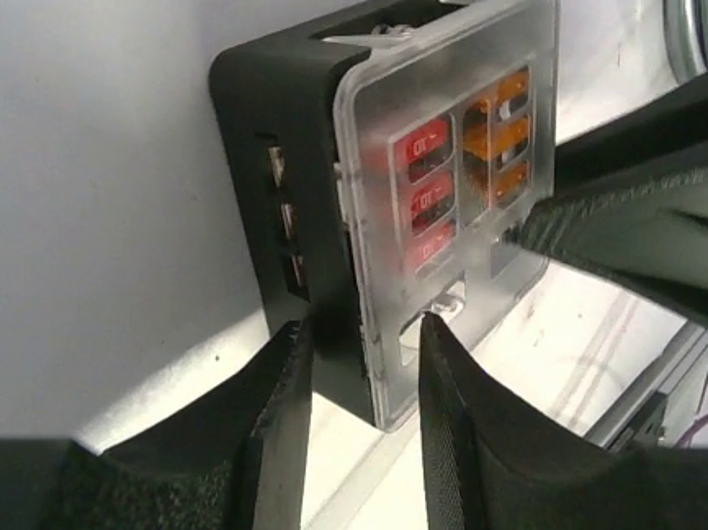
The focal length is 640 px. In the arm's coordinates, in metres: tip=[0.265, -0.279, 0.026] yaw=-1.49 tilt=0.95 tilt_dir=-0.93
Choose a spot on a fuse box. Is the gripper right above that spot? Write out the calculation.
Fuse box: pixel (388, 121)
Where the gripper would land: (338, 323)
Offset right in the picture ≈ -0.002 m
Offset up in the picture ≈ 0.050 m
Picture right, in the arm's axes = (cos(yaw), sin(yaw)) = (cos(-1.49), sin(-1.49)) = (0.081, -0.997)
Picture up, in the arm's axes = (-sin(yaw), cos(yaw)) = (0.997, 0.081)
Move = offset right × picture right + offset up × picture up = -0.002 × (0.081, -0.997) + 0.050 × (0.997, 0.081) = (0.050, 0.006) m
Target = tip + move = (0.265, -0.279) + (0.050, 0.006) = (0.315, -0.273) m
Length of the move = √(0.050² + 0.006²) = 0.050 m
Lined up (within 0.02 m)? 0.050 ≥ 0.02, so no
